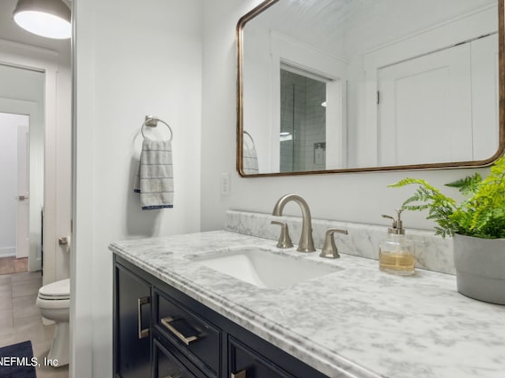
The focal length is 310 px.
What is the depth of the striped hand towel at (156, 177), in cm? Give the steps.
Edge pixels: (154, 139), (154, 209)
True size ~ 33.9 cm
Apparent size = 209 - 139 = 70 px
Depth = focal length * true size / apparent size = 310 * 33.9 / 70 = 150.1 cm
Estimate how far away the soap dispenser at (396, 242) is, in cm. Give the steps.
Edge pixels: (399, 209), (399, 275)
True size ~ 17.5 cm
Apparent size = 275 - 209 = 66 px
Depth = focal length * true size / apparent size = 310 * 17.5 / 66 = 82.2 cm
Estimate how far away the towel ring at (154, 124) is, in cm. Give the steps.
Edge pixels: (140, 130), (173, 136)
True size ~ 16.7 cm
Apparent size = sqrt((173 - 140)**2 + (136 - 130)**2) = 34 px
Depth = focal length * true size / apparent size = 310 * 16.7 / 34 = 152.3 cm
